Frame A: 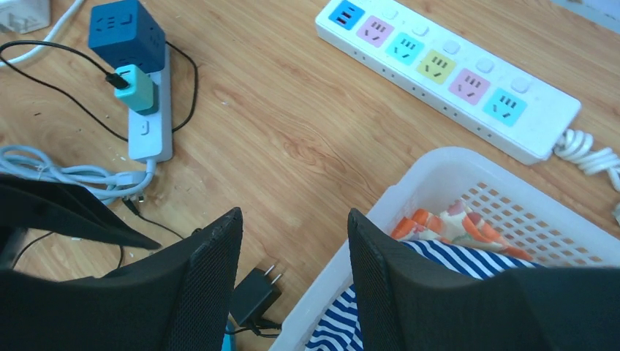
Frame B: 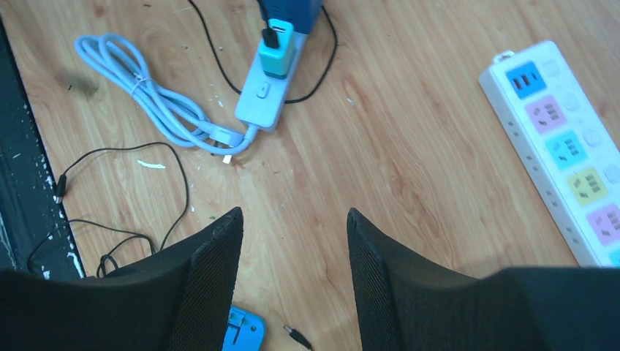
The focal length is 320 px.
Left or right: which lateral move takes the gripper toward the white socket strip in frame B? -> right
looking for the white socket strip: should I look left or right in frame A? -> right
